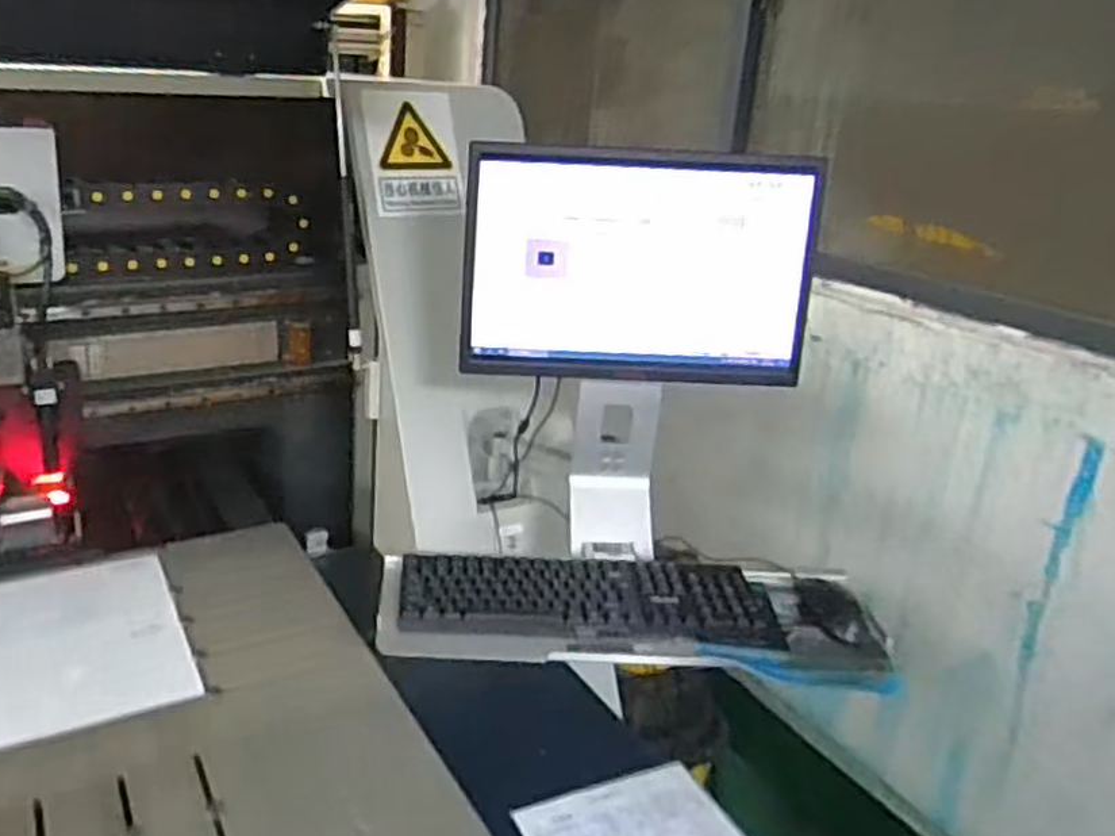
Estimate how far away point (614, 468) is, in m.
1.144
